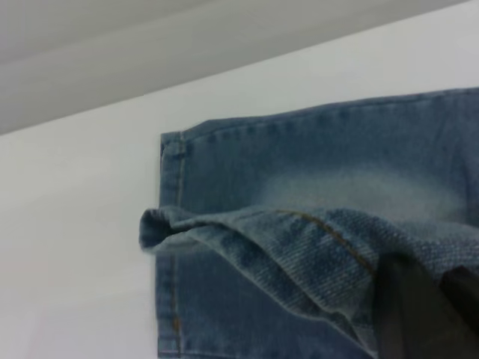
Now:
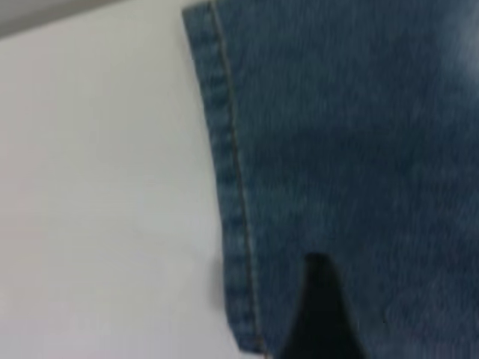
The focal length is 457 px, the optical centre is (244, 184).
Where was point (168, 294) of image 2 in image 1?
[88, 287]
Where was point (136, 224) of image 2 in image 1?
[67, 245]
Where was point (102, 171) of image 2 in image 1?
[46, 215]
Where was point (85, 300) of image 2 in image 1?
[28, 298]
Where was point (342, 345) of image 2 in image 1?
on the gripper
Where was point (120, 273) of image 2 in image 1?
[54, 277]
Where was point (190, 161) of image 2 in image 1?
[105, 204]
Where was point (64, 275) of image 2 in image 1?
[13, 284]
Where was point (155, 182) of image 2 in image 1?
[81, 218]
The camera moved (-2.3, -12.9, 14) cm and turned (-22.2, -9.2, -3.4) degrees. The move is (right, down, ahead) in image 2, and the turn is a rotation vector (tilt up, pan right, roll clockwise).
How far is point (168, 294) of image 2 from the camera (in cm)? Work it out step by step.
In image 1: (88, 287)
Lens distortion: small
Corrected for the turn = (88, 287) rotated by (22.2, 9.2, 3.4) degrees = (168, 100)
Parallax in y = 100 - 294 = -194 px
Pixels from centre = 100 - 184 = -84 px
Depth = (focal length × move down - pixels from centre × move ahead) / parallax = (457 × (-12.9) - (-84) × 14) / (-194) = (-5895.3 - (-1176)) / (-194) = -4719.3 / (-194) = 24.3 cm
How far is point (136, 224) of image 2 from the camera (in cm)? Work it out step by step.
In image 1: (67, 245)
Lens distortion: small
Corrected for the turn = (67, 245) rotated by (22.2, 9.2, 3.4) degrees = (146, 58)
Parallax in y = 58 - 224 = -166 px
Pixels from centre = 58 - 184 = -126 px
Depth = (focal length × move down - pixels from centre × move ahead) / parallax = (457 × (-12.9) - (-126) × 14) / (-166) = (-5895.3 - (-1764)) / (-166) = -4131.3 / (-166) = 24.9 cm
